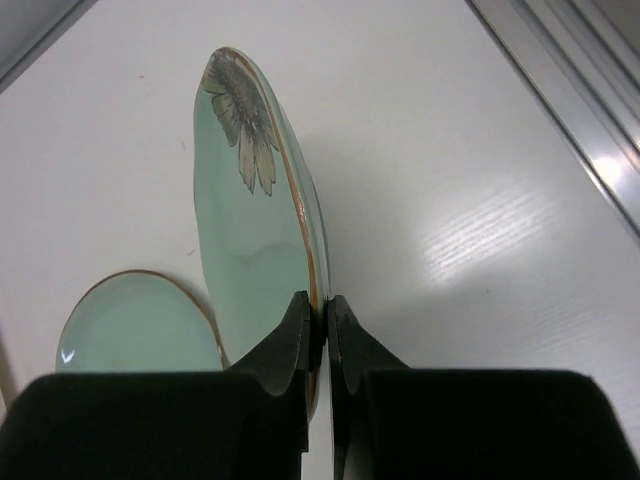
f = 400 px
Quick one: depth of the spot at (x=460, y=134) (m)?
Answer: Maybe 0.293m.
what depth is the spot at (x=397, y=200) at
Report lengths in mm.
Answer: Somewhere near 305mm.
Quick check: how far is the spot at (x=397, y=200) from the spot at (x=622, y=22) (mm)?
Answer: About 192mm.
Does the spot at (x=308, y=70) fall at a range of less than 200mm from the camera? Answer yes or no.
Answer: no
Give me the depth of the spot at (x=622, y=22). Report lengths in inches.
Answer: 10.5in from the camera.
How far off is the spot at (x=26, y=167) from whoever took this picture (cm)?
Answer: About 45.1cm from the camera.
